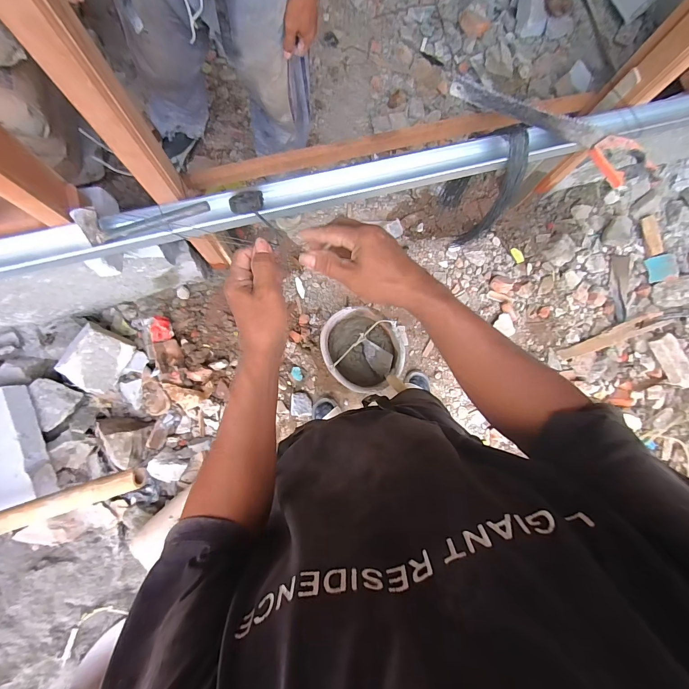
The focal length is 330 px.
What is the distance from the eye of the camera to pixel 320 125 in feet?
4.509

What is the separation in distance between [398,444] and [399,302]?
0.155m

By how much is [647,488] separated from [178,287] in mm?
1300

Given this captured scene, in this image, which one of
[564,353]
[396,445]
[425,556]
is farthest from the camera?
[564,353]

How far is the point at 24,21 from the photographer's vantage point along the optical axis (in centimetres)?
39.5

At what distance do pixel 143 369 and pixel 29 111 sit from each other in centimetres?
78.6

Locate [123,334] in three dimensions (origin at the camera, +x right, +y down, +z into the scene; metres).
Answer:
(-0.810, -0.037, 1.227)

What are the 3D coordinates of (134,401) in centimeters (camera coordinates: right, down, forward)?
(-75.8, 20.6, 120.8)

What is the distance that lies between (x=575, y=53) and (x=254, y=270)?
6.830 ft

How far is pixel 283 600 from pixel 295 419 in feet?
3.451

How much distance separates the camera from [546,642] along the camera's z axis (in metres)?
0.150

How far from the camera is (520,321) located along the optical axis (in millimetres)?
1331

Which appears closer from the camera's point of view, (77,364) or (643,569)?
(643,569)

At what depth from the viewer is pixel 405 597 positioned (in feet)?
0.624

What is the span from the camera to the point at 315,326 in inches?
49.82

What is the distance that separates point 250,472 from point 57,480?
1225 mm

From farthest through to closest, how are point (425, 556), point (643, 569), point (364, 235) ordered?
point (364, 235) > point (425, 556) > point (643, 569)

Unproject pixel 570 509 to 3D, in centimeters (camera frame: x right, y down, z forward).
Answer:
(14.4, 10.5, 21.3)

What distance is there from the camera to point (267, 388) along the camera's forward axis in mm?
353

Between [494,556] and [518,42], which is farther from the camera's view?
[518,42]

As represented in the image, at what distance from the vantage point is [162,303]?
122.3 cm

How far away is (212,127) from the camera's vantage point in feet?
4.361
